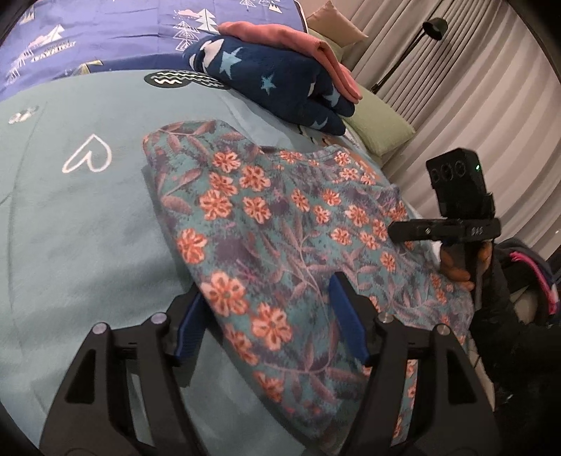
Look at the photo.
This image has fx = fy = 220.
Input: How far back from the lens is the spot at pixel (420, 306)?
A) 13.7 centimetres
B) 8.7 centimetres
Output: A
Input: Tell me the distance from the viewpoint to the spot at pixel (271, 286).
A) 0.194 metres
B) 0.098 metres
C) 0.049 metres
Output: B
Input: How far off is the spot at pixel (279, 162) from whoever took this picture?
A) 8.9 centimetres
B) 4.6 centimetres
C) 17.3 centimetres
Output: C
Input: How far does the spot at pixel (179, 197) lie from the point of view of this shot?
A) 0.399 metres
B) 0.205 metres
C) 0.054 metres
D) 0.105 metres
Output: D
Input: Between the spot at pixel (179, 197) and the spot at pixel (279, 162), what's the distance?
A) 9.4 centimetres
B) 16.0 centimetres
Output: A
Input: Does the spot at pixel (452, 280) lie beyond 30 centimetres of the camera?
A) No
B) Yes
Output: A
